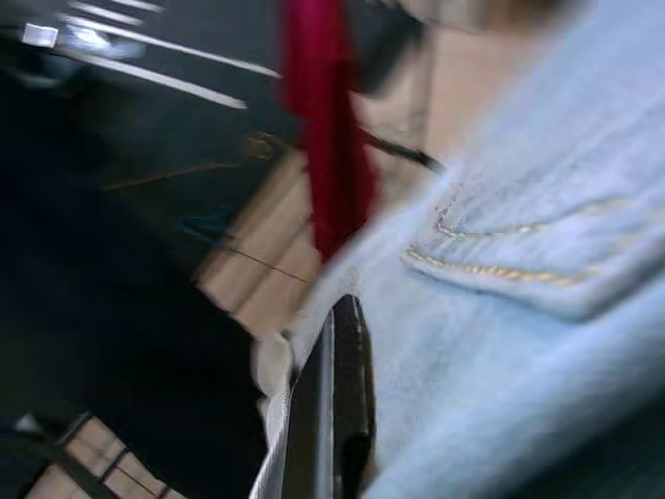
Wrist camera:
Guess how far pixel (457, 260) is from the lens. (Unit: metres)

0.086 metres.

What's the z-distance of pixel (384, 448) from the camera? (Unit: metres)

0.072 metres.

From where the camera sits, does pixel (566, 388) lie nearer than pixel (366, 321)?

Yep.

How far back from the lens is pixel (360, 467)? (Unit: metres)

0.070 metres.

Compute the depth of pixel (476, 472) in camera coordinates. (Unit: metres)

0.070 metres.

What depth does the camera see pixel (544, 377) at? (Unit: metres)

0.067 metres.

